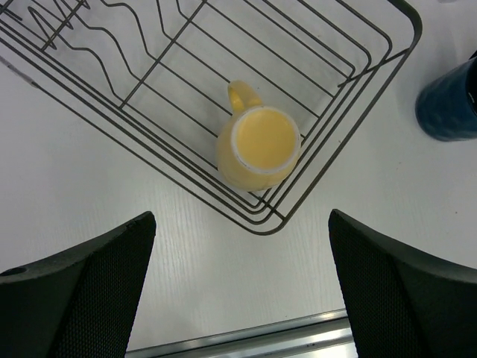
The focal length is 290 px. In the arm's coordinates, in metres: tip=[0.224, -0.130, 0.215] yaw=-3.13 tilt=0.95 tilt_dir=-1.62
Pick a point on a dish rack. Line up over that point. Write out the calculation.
Dish rack: at (143, 68)
Spot straight below the gripper: (229, 208)
Offset right in the image: about -0.101 m
Offset up in the image: about 0.166 m
Image right, in the arm's axes = (cos(yaw), sin(yaw)) = (cos(-3.13), sin(-3.13)) = (-1.000, -0.012)
Image up, in the arm's axes = (-sin(yaw), cos(yaw)) = (0.012, -1.000)
Move = offset right * image right + offset up * image up = -0.101 * (-1.000, -0.012) + 0.166 * (0.012, -1.000) = (0.103, -0.165) m
New position = tip + move = (0.224, -0.130) + (0.103, -0.165) = (0.327, -0.295) m
Length of the move = sqrt(0.103^2 + (-0.165)^2) = 0.195 m
Lined up already (within 0.02 m)? 0.195 >= 0.02, so no
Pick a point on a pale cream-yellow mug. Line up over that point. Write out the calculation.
Pale cream-yellow mug: at (258, 142)
Spot straight below the gripper: (229, 208)
Offset right in the image: about 0.021 m
Offset up in the image: about 0.055 m
Image right, in the arm's axes = (cos(yaw), sin(yaw)) = (cos(-3.13), sin(-3.13)) = (-1.000, -0.012)
Image up, in the arm's axes = (-sin(yaw), cos(yaw)) = (0.012, -1.000)
Move = offset right * image right + offset up * image up = 0.021 * (-1.000, -0.012) + 0.055 * (0.012, -1.000) = (-0.020, -0.055) m
New position = tip + move = (0.224, -0.130) + (-0.020, -0.055) = (0.204, -0.185) m
Length of the move = sqrt((-0.020)^2 + (-0.055)^2) = 0.059 m
Lined up already (within 0.02 m)? 0.059 >= 0.02, so no
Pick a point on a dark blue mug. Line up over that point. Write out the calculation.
Dark blue mug: at (446, 106)
Spot straight below the gripper: (229, 208)
Offset right in the image: about 0.240 m
Offset up in the image: about 0.111 m
Image right, in the arm's axes = (cos(yaw), sin(yaw)) = (cos(-3.13), sin(-3.13)) = (-1.000, -0.012)
Image up, in the arm's axes = (-sin(yaw), cos(yaw)) = (0.012, -1.000)
Move = offset right * image right + offset up * image up = 0.240 * (-1.000, -0.012) + 0.111 * (0.012, -1.000) = (-0.239, -0.114) m
New position = tip + move = (0.224, -0.130) + (-0.239, -0.114) = (-0.015, -0.244) m
Length of the move = sqrt((-0.239)^2 + (-0.114)^2) = 0.265 m
Lined up already (within 0.02 m)? 0.265 >= 0.02, so no
